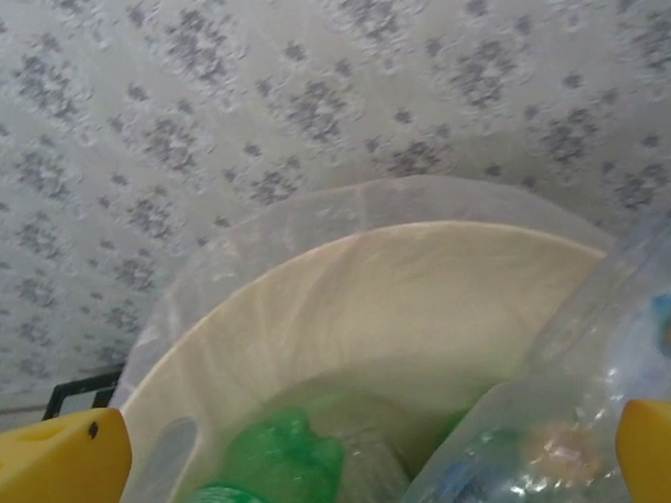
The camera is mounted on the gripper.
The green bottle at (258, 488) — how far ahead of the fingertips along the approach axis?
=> 8.9cm
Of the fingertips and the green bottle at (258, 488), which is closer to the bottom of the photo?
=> the green bottle at (258, 488)
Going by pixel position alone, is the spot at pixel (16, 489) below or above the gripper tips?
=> below
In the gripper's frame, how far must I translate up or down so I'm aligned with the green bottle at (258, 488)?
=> down by 13.0cm
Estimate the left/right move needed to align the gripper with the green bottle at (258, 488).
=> left by 5.1cm
